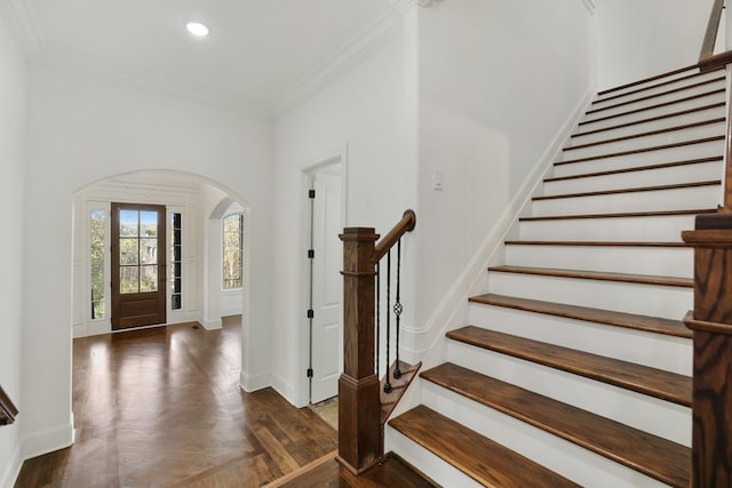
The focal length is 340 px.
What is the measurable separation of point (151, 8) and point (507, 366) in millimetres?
2945

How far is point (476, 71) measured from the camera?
7.58 ft

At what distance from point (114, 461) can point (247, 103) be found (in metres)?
3.26

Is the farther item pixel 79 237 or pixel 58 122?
pixel 79 237

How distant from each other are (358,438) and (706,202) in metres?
2.45

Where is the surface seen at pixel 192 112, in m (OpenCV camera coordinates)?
(-1.69, -1.29, 3.31)

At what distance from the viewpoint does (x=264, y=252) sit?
3.76 m

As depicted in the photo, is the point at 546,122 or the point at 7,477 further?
the point at 546,122

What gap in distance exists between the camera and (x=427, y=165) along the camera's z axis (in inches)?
78.2

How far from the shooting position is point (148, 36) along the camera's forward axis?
2375 mm

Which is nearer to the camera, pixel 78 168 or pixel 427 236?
pixel 427 236

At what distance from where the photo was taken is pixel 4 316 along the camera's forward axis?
209 centimetres

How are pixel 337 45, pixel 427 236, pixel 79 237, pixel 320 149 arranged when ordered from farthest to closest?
pixel 79 237
pixel 320 149
pixel 337 45
pixel 427 236

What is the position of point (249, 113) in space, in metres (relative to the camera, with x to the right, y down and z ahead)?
(-1.25, -1.40, 3.64)

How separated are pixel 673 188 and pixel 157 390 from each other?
4896 millimetres

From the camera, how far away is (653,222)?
2.06m

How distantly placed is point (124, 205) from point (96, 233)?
65cm

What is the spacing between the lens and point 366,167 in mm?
2467

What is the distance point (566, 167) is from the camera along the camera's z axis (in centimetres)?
301

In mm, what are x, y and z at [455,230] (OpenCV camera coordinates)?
(574, -88, 2168)

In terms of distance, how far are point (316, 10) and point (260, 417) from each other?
3.31 m

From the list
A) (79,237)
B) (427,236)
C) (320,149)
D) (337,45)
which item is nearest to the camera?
(427,236)

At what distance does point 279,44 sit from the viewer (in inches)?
98.5
